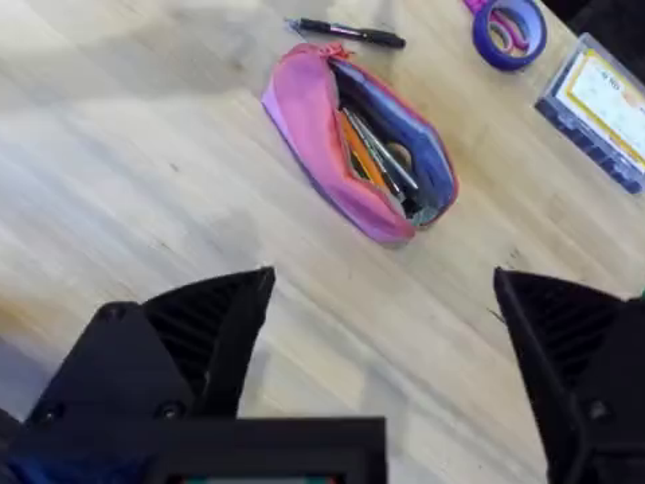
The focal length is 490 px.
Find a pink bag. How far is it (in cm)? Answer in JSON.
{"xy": [315, 79], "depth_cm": 45.9}
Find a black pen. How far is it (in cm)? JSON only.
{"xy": [380, 38], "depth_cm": 58.2}
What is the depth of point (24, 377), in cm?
40.2
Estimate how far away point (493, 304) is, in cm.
56.6
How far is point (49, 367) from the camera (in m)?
0.41
